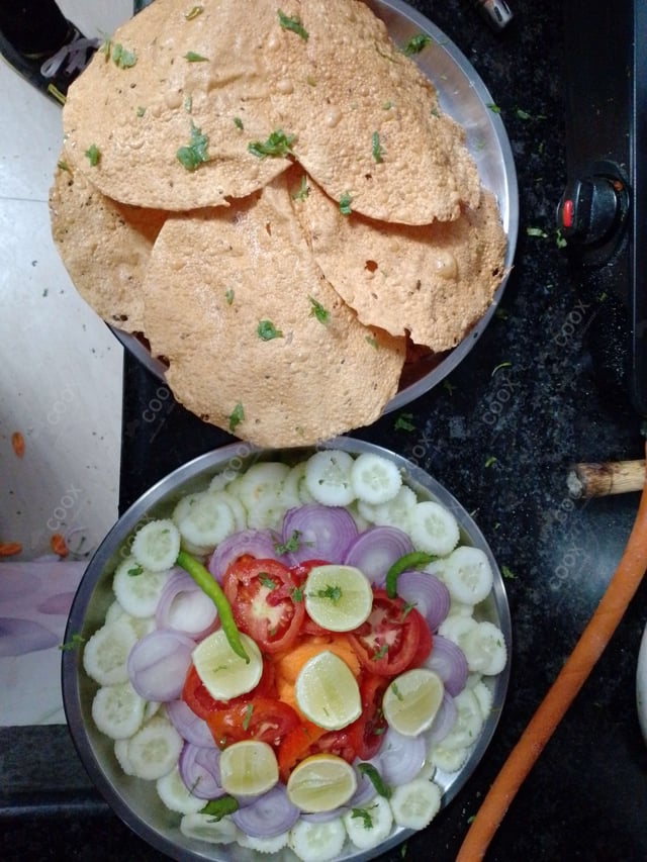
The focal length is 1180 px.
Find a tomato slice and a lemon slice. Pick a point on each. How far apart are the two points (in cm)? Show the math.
Tomato slice: pixel (213, 705), depth ≈ 78.5 cm
Lemon slice: pixel (328, 691), depth ≈ 78.2 cm
Difference across the image ≈ 7.7 cm
Depth difference = 78.5 - 78.2 = 0.3 cm
Straight-line distance = √(difference across the image² + depth difference²) = √(7.7² + 0.3²) = 7.7 cm
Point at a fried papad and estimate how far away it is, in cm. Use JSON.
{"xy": [262, 326], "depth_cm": 72.7}
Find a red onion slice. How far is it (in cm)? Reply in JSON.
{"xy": [318, 533], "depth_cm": 81.4}
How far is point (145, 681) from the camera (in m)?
0.784
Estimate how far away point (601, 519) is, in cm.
90.7
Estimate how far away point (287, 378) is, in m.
0.743
